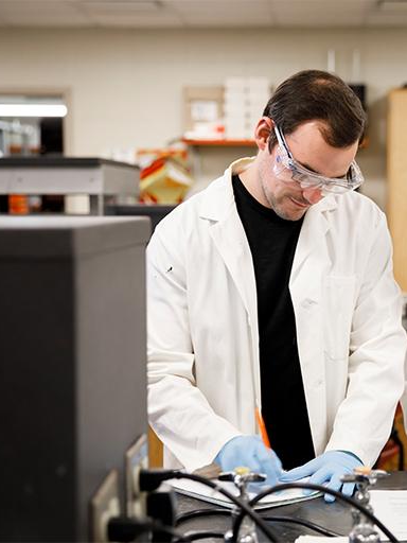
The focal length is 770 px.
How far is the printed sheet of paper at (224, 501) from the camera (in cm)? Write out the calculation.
Edge pixels: (165, 482), (319, 497)
Actual size ≈ 25.7 cm
Apparent size = √((319 − 165)² + (497 − 482)²) = 155 px
Distance from the camera = focal length × actual size / apparent size = 770 × 25.7 / 155 = 127.7 cm
